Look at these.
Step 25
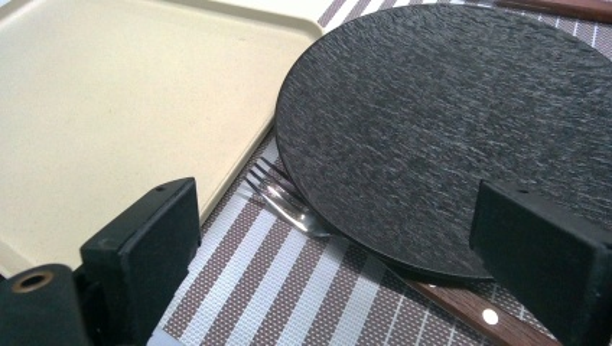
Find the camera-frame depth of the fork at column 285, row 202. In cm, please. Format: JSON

{"value_cm": 19.4}

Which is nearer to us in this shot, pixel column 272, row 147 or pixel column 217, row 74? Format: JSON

{"value": "pixel column 272, row 147"}

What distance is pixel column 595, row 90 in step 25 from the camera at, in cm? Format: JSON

{"value_cm": 18.7}

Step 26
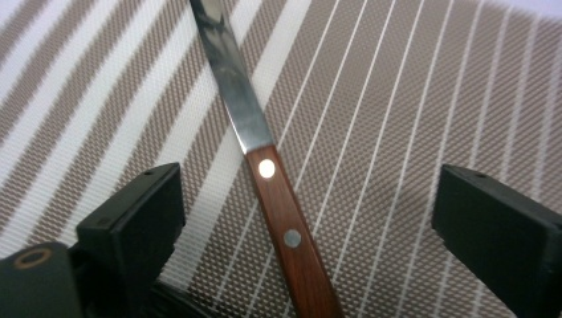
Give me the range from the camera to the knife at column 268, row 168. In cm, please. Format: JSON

{"value_cm": 11.2}

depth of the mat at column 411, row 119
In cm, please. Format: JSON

{"value_cm": 12.2}

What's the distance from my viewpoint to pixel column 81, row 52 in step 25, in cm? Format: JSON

{"value_cm": 30.5}

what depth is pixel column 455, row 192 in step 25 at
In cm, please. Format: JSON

{"value_cm": 16.9}

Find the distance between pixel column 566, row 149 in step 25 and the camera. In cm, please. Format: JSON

{"value_cm": 17.3}

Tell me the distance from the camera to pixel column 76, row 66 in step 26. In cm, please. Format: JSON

{"value_cm": 13.3}

